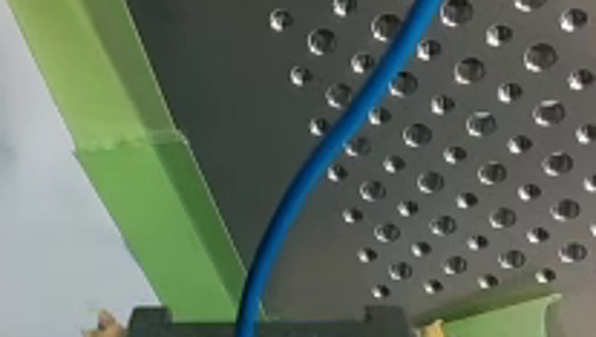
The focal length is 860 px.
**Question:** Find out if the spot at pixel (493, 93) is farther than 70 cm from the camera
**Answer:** no

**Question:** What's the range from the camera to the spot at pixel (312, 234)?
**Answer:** approximately 32.4 cm

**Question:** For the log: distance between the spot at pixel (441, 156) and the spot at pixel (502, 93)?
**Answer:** approximately 2.9 cm

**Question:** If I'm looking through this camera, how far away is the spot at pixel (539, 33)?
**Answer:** approximately 25.8 cm

